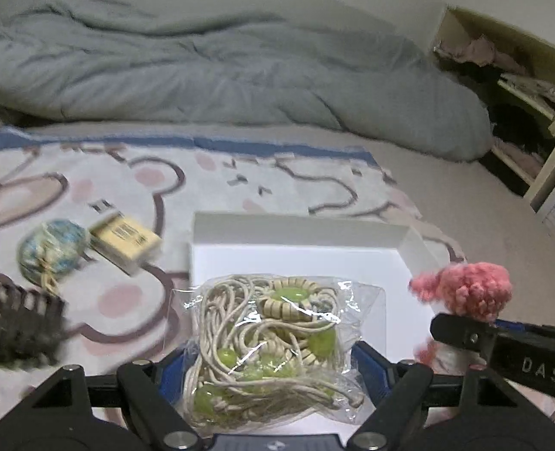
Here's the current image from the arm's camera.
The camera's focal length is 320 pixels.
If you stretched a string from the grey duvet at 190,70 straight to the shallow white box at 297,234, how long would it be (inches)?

20.3 inches.

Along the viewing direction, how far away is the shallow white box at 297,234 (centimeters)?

40.5 centimeters.

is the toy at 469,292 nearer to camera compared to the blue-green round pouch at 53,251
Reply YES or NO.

YES.

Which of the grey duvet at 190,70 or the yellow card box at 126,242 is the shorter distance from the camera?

The yellow card box.

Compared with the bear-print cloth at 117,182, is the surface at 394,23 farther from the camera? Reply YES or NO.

YES.

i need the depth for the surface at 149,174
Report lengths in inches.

18.0 inches.

